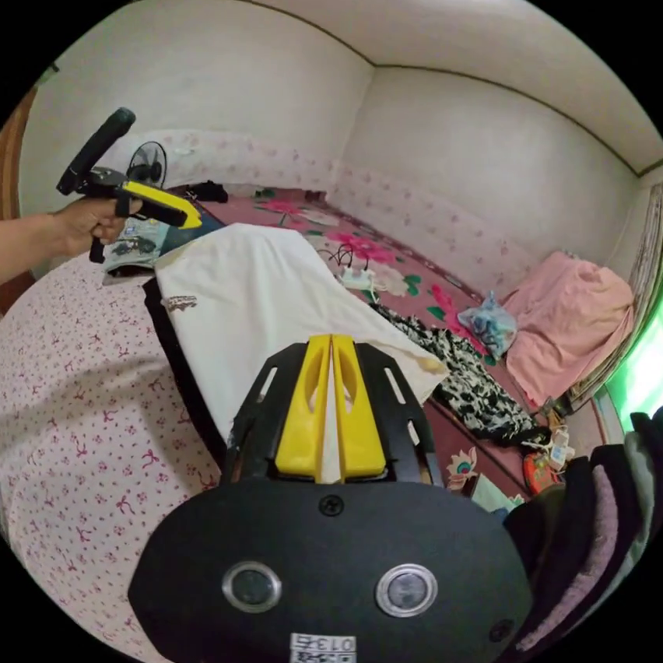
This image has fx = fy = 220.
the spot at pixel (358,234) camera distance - 157 centimetres
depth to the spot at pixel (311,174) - 190 centimetres
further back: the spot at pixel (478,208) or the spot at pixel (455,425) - the spot at pixel (478,208)
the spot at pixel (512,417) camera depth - 50 centimetres
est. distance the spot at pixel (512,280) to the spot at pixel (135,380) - 207 centimetres
